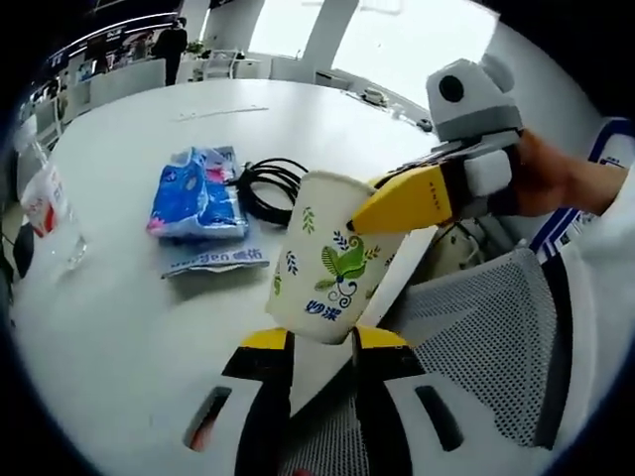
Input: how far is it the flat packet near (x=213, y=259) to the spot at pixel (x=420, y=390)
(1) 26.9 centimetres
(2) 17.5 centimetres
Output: 2
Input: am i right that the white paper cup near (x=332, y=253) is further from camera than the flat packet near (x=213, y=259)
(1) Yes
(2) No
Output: 2
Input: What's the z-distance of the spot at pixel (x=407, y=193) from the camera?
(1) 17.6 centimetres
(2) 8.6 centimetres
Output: 2
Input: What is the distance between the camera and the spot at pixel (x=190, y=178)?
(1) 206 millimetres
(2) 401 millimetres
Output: 1
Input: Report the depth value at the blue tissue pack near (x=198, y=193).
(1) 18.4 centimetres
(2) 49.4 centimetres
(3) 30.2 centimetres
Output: 1
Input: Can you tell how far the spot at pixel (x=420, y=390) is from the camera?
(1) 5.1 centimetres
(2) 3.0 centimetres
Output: 1
